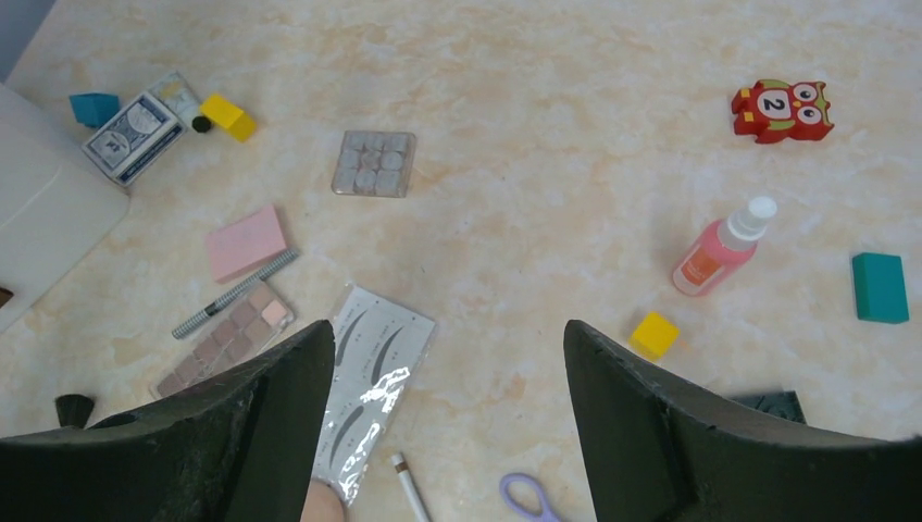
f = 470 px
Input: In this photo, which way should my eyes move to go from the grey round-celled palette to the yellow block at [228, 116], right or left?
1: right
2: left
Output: 2
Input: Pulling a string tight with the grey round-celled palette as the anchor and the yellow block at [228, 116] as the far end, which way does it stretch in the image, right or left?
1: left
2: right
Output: 1
